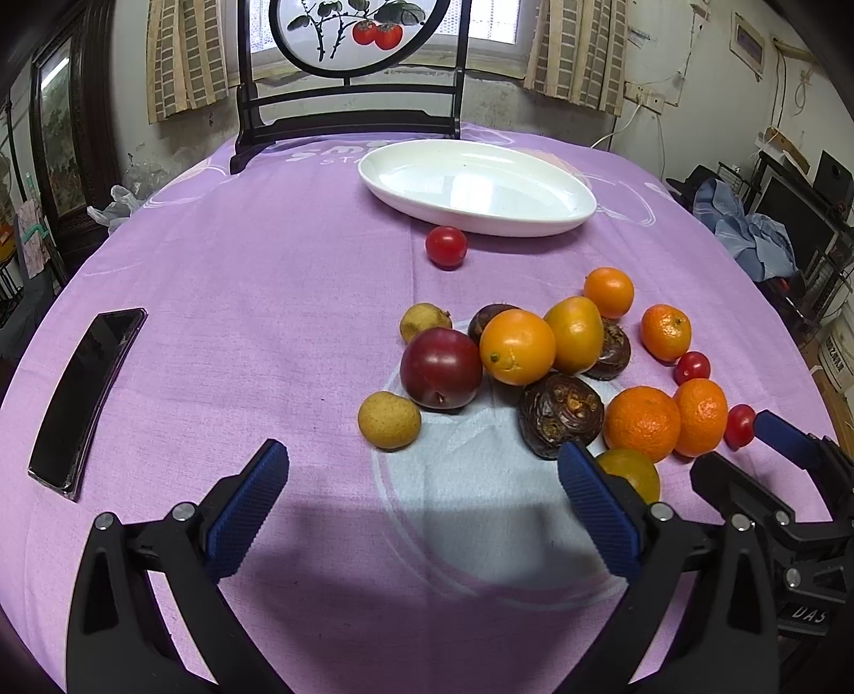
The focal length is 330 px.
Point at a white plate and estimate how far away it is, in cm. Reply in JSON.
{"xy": [469, 186], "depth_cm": 33.8}
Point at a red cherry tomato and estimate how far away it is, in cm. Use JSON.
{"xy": [446, 244], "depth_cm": 22.1}
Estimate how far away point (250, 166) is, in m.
0.39
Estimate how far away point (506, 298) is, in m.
0.22
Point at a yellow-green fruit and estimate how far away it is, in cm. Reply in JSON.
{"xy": [389, 420], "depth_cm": 13.5}
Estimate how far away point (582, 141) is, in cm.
91.5
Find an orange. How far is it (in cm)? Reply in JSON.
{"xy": [641, 420], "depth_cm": 12.9}
